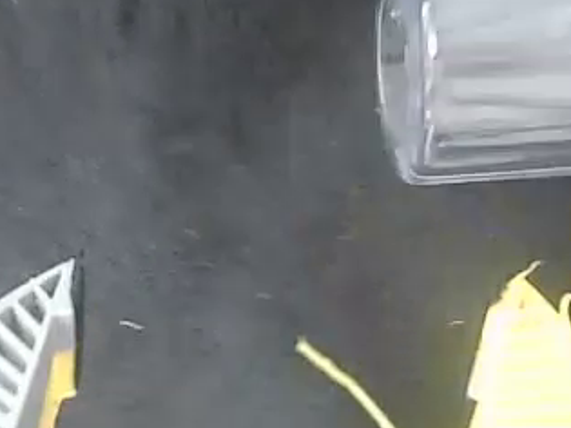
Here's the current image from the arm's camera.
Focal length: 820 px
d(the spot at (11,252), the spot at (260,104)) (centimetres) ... 6.6
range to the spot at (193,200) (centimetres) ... 18.2
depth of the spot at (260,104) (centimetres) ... 17.6
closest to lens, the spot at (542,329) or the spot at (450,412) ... spot at (542,329)
